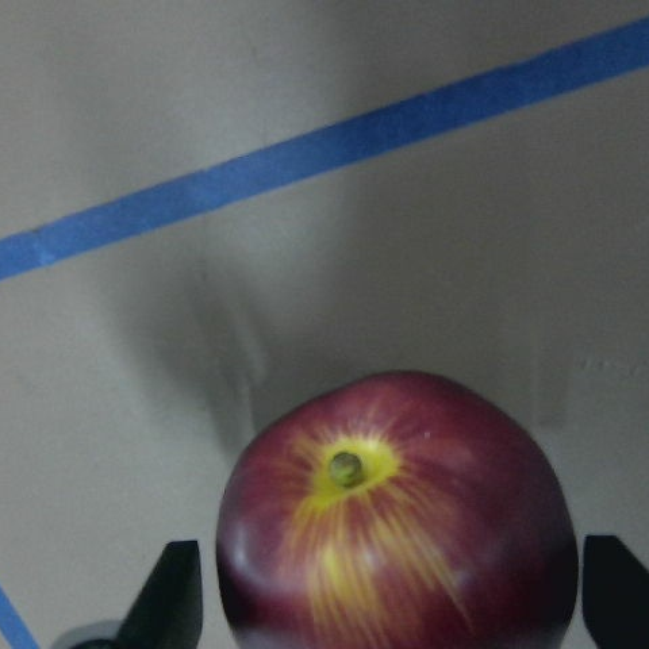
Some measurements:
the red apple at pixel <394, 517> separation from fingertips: 0.042 metres
